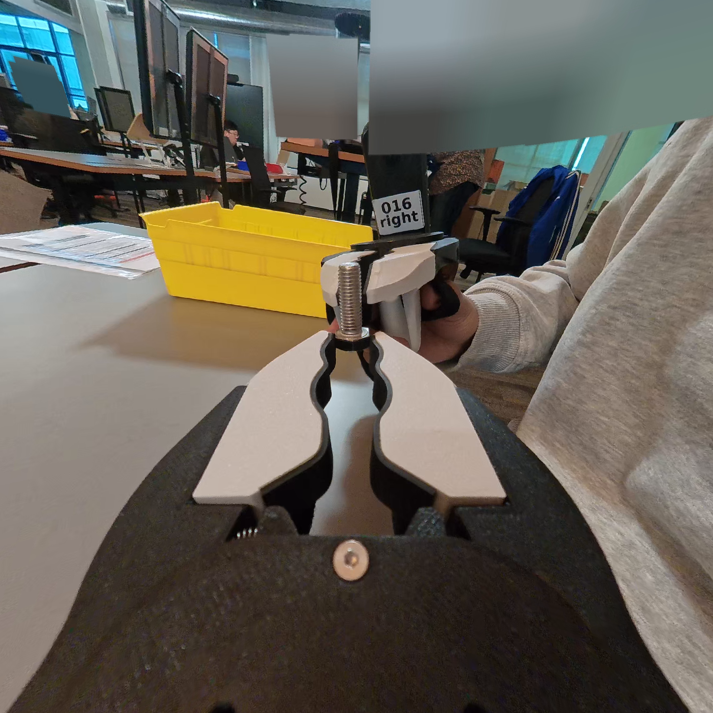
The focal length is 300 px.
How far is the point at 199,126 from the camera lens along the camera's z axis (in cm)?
115.1

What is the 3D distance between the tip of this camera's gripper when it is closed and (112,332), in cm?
31.8

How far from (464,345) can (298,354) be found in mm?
214

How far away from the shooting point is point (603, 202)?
3962 millimetres

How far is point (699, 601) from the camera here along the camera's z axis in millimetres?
124

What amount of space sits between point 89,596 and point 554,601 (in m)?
0.07

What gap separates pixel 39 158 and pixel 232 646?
265.4 cm

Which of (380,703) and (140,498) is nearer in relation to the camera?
(380,703)

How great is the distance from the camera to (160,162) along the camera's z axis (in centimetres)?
264.0

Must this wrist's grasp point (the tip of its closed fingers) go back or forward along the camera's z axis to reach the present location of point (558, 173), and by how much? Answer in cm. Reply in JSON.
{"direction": "forward", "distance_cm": 177.6}

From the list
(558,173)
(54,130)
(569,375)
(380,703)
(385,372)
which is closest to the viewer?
(380,703)

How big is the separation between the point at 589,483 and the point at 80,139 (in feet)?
14.31

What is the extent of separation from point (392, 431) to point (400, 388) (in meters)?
0.02

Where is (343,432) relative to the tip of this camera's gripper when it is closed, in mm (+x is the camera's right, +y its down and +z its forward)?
(-9, 72, 104)

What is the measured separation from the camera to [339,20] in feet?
7.67

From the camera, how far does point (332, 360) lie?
11.9cm

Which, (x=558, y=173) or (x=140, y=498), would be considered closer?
(x=140, y=498)

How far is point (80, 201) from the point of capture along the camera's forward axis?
220.0 cm

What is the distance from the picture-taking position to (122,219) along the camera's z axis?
358.2 cm

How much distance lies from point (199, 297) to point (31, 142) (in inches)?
131.69

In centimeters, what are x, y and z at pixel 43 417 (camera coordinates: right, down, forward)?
(-22.9, 4.5, 21.9)

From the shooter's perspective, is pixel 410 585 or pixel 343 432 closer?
pixel 410 585

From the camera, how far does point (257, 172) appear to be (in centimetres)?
319.4

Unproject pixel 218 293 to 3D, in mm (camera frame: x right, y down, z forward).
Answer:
(-187, -86, 406)

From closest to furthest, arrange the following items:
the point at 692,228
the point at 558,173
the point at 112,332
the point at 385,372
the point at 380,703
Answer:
the point at 380,703 → the point at 385,372 → the point at 692,228 → the point at 112,332 → the point at 558,173

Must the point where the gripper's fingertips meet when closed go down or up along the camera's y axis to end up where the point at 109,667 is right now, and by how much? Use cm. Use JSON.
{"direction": "down", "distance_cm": 5.0}

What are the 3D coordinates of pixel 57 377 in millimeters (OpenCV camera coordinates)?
(-255, 18, 255)
